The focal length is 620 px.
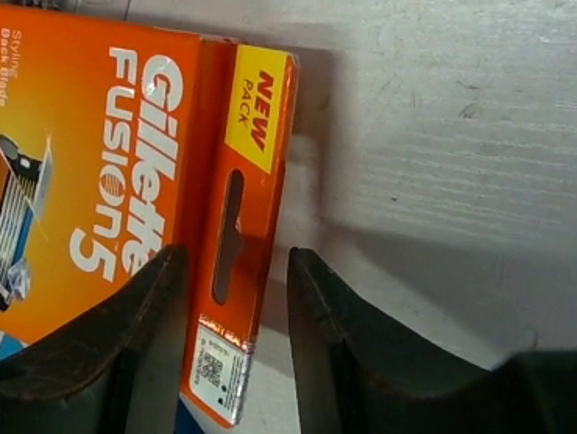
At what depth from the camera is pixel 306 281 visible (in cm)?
11.7

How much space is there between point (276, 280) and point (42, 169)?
0.075 metres

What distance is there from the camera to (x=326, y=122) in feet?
0.508

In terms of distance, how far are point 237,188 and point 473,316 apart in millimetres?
64

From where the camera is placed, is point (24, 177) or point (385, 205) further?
point (24, 177)

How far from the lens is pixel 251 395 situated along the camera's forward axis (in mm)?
203

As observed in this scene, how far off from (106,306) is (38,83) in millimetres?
92

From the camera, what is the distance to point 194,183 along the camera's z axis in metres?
0.156

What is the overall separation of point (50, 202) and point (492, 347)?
0.400 feet

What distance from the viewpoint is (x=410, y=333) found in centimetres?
9.3

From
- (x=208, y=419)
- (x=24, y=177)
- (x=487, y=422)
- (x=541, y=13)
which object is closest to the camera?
(x=487, y=422)

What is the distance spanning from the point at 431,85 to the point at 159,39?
6.5 cm

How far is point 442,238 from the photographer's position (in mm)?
145

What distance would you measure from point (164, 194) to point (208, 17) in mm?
53

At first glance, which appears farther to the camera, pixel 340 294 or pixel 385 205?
pixel 385 205

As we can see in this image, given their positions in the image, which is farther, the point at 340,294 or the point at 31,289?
the point at 31,289

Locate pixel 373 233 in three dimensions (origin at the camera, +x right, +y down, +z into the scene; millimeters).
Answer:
(21, 4, 156)

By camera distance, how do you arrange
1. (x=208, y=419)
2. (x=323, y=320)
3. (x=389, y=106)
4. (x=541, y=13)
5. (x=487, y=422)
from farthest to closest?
(x=208, y=419) > (x=389, y=106) > (x=541, y=13) > (x=323, y=320) > (x=487, y=422)

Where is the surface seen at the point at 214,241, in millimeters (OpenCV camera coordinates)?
(-20, 6, 162)

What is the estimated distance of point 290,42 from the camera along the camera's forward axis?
15.4 cm

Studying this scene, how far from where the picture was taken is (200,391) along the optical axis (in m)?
0.172

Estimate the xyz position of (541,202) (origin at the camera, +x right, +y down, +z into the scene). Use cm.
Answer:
(5.1, -0.3, 12.9)

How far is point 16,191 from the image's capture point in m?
0.176
